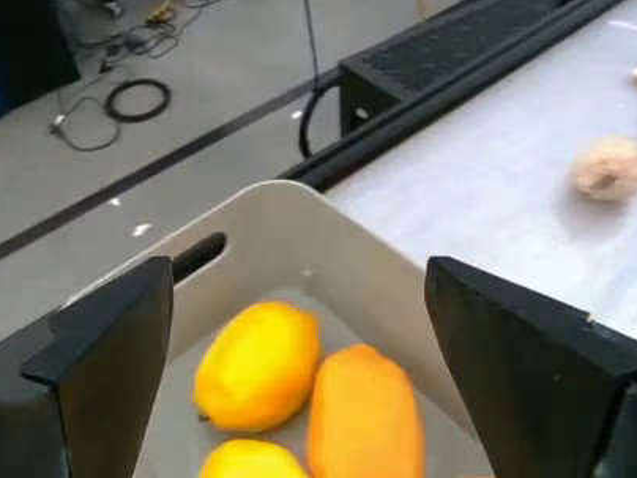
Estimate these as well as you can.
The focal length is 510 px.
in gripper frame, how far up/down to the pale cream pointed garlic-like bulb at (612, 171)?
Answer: 3.4 cm down
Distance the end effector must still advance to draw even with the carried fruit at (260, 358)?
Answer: approximately 9.8 cm
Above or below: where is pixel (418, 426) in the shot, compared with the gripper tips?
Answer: below
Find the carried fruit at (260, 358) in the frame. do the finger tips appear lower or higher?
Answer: higher
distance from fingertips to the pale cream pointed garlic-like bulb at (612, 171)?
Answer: approximately 29.3 cm
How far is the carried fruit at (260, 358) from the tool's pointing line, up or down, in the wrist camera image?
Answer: 9.3 cm down
